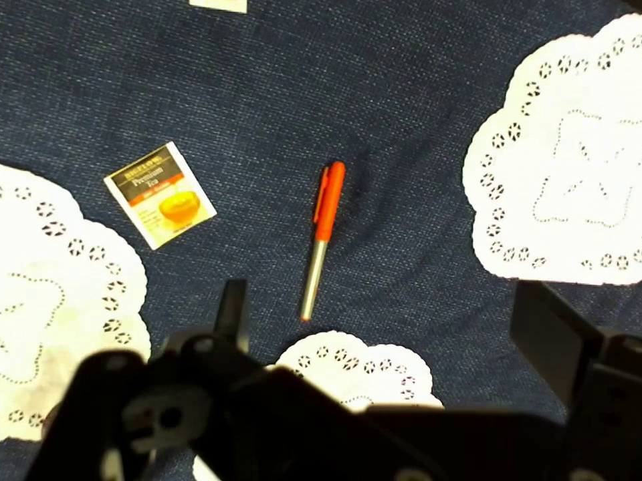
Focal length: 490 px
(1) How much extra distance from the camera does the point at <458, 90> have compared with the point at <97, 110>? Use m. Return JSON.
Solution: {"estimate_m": 0.071}
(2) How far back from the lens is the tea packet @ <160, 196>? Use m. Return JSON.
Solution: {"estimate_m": 0.352}
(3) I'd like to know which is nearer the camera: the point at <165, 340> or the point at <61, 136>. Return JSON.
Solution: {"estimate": "point at <61, 136>"}
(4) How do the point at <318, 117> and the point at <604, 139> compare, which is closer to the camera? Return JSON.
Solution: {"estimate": "point at <318, 117>"}
